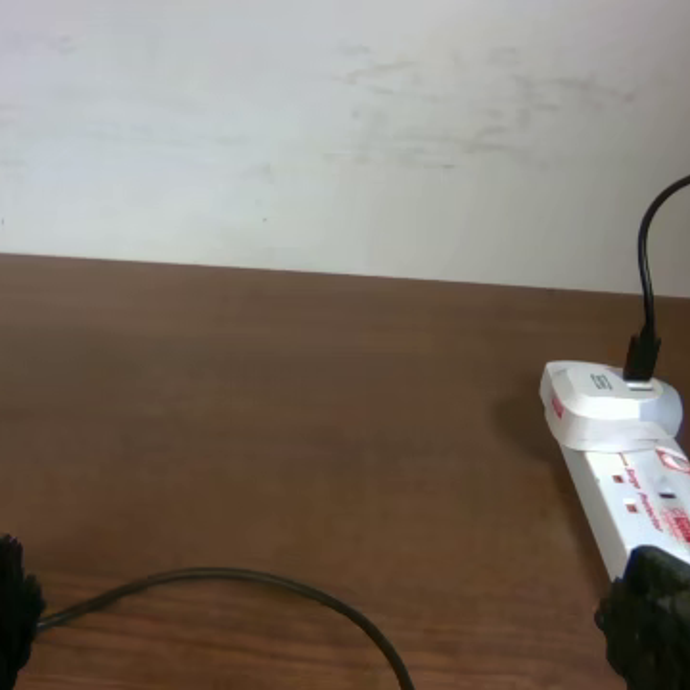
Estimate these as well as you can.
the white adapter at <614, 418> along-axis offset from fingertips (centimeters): 22.6
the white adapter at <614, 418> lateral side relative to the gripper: right
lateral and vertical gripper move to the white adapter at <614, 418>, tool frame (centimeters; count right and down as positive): (15.9, 11.1)
